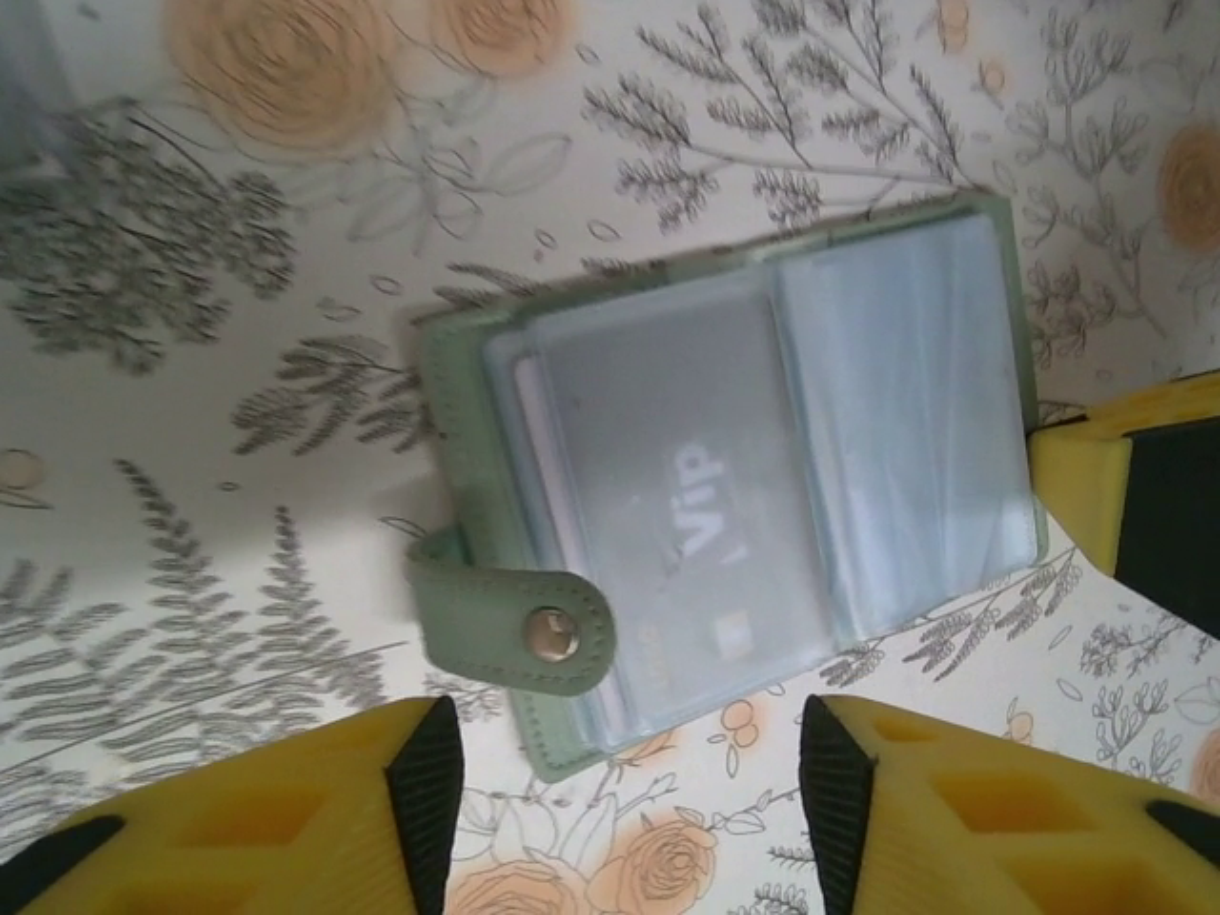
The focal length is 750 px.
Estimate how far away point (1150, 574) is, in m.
0.167
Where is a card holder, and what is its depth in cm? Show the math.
Pixel: (727, 448)
Edges: (677, 262), (776, 679)
Span in pixels = √((776 − 677)² + (679 − 262)²) = 429 px
True span ≈ 10.1 cm
Distance from the camera = focal length × true span / span in pixels = 750 × 10.1 / 429 = 17.7 cm
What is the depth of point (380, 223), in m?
0.146
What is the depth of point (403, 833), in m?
0.073
